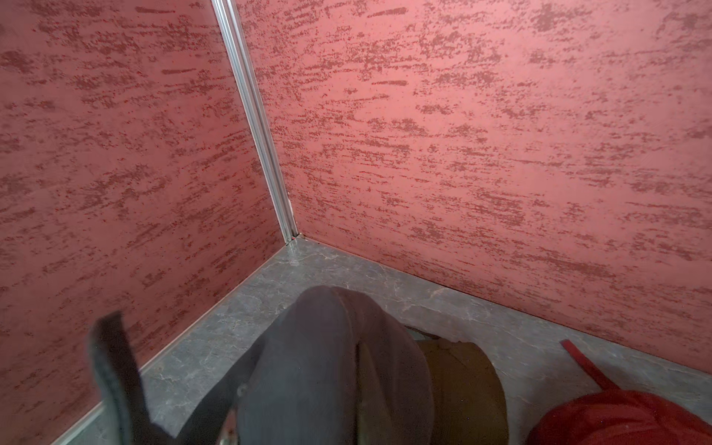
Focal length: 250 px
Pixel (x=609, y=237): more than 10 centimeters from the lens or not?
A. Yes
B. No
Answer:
A
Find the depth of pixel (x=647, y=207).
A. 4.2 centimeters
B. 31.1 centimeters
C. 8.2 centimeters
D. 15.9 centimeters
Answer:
B
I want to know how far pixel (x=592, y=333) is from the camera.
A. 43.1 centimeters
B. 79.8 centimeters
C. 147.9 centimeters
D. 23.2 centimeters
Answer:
A
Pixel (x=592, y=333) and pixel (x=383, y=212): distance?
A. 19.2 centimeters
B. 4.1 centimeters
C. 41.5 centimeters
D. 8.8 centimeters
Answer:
C
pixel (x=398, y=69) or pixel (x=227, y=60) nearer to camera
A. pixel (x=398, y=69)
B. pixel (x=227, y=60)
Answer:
A
